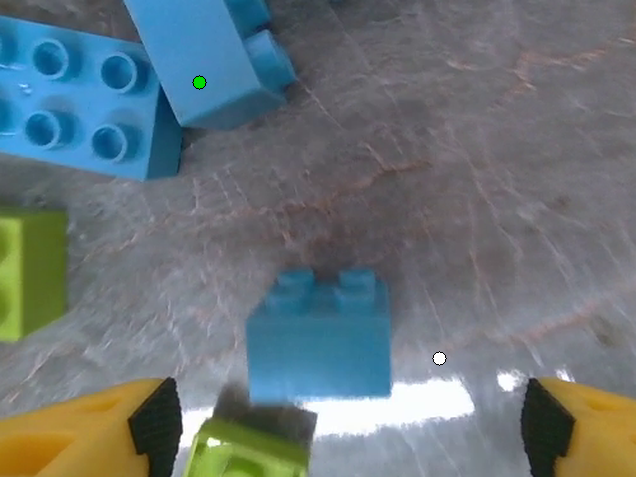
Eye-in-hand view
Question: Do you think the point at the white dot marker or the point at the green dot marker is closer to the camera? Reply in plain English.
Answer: The point at the green dot marker sits closer.

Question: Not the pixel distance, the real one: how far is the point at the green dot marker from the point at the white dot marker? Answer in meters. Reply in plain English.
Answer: About 0.096 metres.

